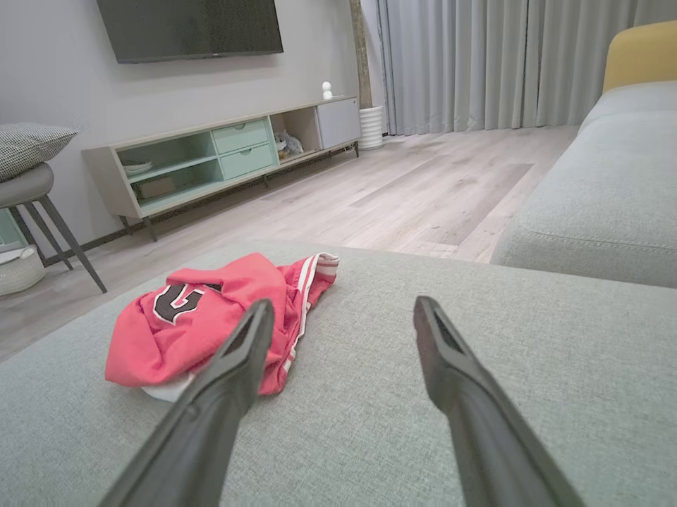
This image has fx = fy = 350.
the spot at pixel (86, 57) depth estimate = 1.8 m.
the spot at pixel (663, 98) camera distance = 1.3 m.
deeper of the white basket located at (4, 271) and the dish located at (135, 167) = The dish.
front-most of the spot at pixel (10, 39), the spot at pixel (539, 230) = The spot at pixel (539, 230).
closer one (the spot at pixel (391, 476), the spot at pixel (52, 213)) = The spot at pixel (391, 476).
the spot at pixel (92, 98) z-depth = 1.8 m.
